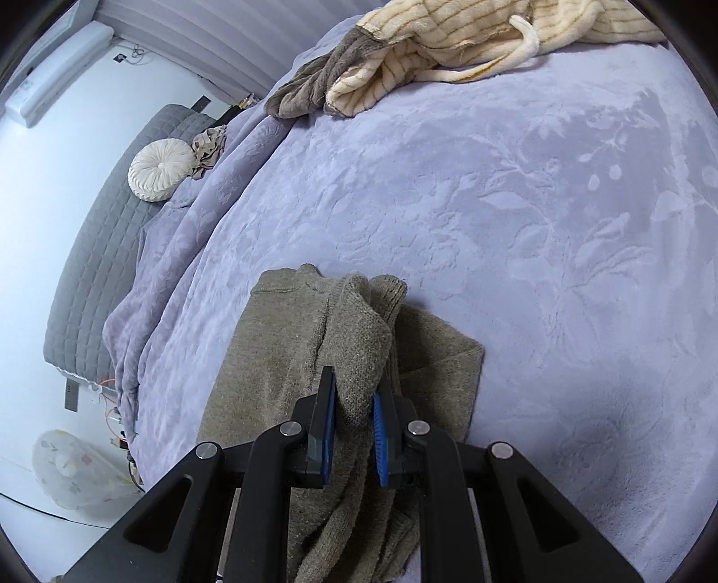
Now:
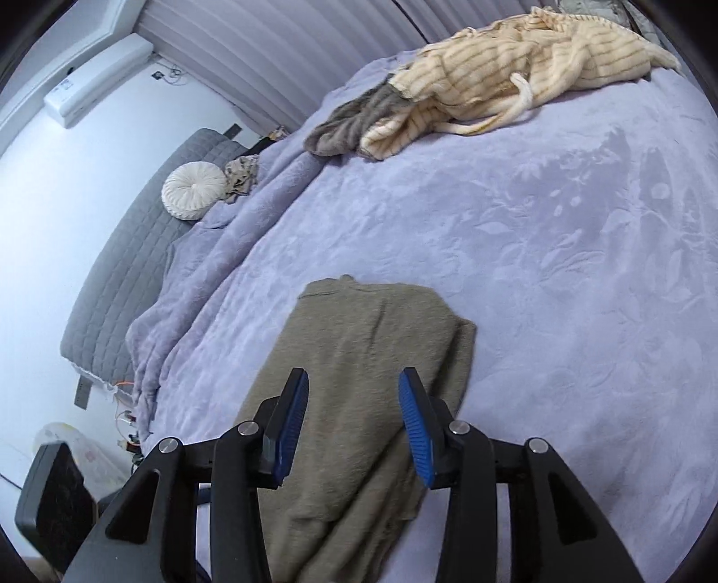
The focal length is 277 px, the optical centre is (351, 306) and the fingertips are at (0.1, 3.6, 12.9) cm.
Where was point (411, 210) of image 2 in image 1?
[389, 175]
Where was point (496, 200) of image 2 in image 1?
[507, 162]
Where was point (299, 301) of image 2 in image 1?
[251, 298]
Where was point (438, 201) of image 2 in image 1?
[426, 162]
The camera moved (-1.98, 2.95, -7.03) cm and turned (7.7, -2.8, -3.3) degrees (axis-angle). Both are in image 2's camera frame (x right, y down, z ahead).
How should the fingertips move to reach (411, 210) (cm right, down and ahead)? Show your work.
In image 1: (389, 175)
Lens distortion: too large to triangulate
Depth ≈ 29.5 cm
Right of the camera ≈ 6.8 cm
Down from the camera ≈ -10.9 cm
Offset = (right, down, depth) − fingertips = (6.8, -10.9, 29.5) − (0.1, 3.6, 12.9) = (6.7, -14.5, 16.6) cm
Is that point where the fingertips would close? no
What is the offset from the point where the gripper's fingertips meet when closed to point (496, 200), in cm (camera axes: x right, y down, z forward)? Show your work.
In image 1: (507, 162)
Lens distortion: too large to triangulate
Depth ≈ 22.6 cm
Right of the camera ≈ 14.0 cm
Down from the camera ≈ -10.3 cm
Offset = (right, down, depth) − fingertips = (14.0, -10.3, 22.6) − (0.1, 3.6, 12.9) = (13.9, -13.9, 9.7) cm
Is that point where the fingertips would close? no
